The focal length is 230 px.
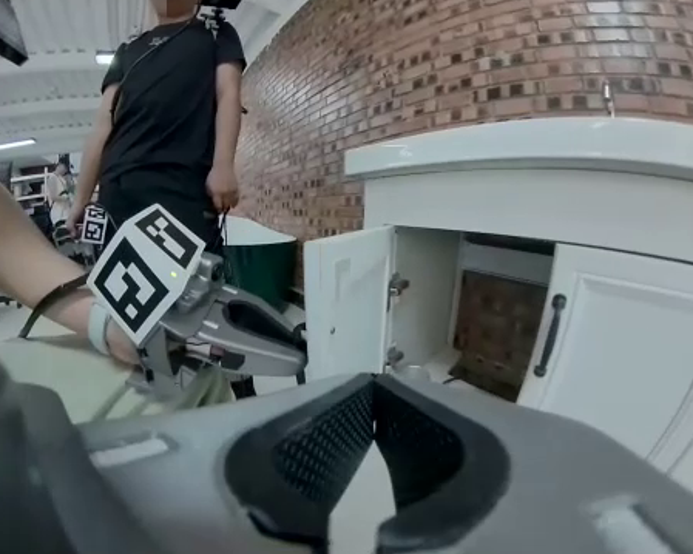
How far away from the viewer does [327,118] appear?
116.6 cm

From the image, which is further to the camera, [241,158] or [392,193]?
[241,158]

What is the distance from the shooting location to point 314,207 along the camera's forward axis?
140.1cm

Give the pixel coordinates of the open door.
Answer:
(348,301)

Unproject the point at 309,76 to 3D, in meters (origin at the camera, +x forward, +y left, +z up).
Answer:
(1.236, 0.285, 1.320)

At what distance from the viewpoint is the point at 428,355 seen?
2.299 ft

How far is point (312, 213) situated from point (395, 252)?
3.540ft

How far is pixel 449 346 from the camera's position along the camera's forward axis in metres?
0.81

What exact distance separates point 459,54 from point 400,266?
0.85 metres

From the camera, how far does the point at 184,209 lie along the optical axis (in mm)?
543

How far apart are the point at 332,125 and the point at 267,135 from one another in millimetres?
934

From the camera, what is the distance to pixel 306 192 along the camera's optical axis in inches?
56.65

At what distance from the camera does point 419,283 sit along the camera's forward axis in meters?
0.56

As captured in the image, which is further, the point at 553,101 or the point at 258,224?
the point at 258,224

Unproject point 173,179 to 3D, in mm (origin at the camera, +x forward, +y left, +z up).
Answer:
(523, 465, 244)

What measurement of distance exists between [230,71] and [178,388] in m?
0.83

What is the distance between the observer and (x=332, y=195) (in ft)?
4.08

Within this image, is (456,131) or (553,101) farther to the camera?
(553,101)
